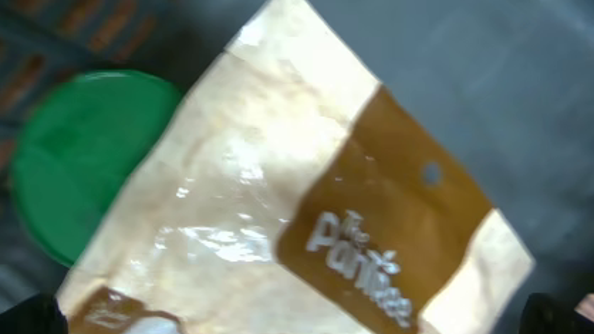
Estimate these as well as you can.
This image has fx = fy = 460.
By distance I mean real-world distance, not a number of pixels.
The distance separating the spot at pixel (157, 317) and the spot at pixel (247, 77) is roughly 8.1 centimetres.
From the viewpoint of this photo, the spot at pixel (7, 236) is 20.8 centimetres away.
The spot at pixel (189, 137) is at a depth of 14.0 centimetres.
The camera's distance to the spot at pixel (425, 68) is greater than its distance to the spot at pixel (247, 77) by 8.7 centimetres.
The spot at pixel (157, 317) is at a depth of 14.4 centimetres.
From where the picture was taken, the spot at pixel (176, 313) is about 14.4 centimetres away.
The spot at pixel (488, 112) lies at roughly 23.3 centimetres from the camera.
